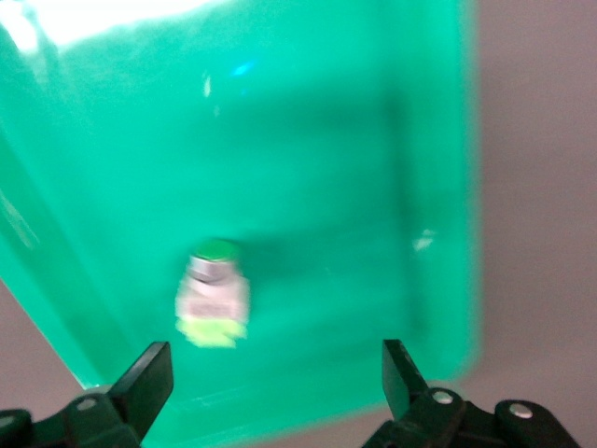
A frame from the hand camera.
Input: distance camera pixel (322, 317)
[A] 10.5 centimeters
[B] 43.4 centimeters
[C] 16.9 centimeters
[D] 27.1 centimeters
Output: [D] 27.1 centimeters
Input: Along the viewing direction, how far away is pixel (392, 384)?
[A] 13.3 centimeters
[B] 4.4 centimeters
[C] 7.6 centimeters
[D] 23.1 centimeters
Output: [A] 13.3 centimeters
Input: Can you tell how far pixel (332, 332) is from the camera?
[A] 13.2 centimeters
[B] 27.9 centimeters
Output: [B] 27.9 centimeters
